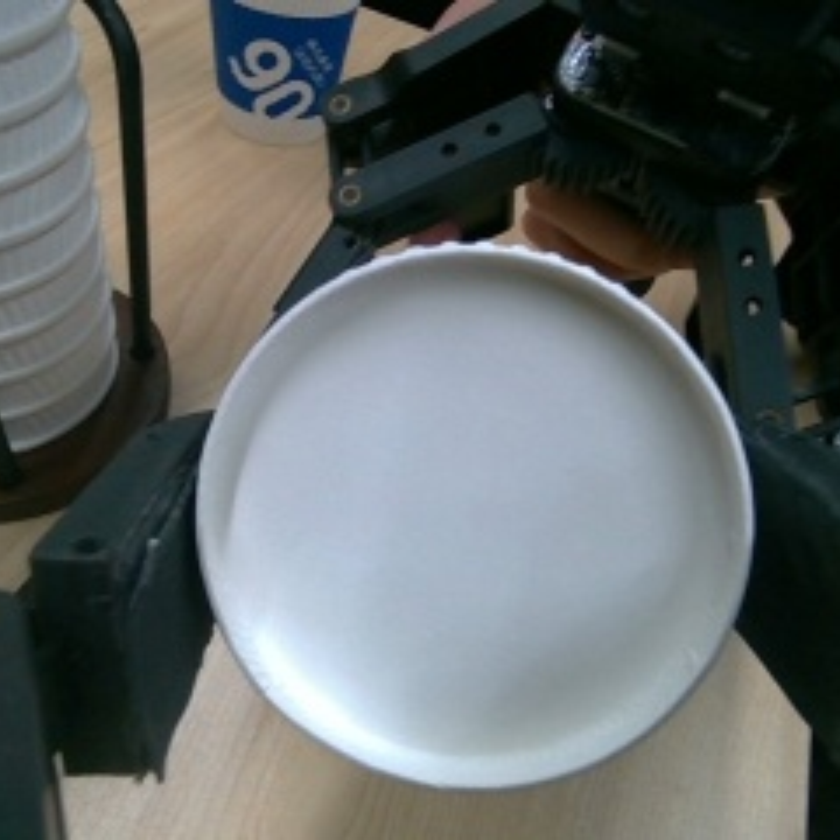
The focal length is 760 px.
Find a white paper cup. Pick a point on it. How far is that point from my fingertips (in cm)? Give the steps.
Where the fingertips would meet: pixel (454, 462), depth ≈ 11.2 cm
White paper cup: pixel (474, 498), depth ≈ 8.1 cm
Ahead = object depth - fingertip depth = 8.1 - 11.2 = -3.1 cm
Right of the fingertips ≈ -0.1 cm
Down from the fingertips ≈ 0.2 cm
Distance = √(ahead² + right² + down²) = √((-3.1)² + (-0.1)² + 0.2²) = 3.1 cm
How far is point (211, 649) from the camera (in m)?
0.21
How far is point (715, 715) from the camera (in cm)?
22.1
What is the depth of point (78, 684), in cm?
6.9
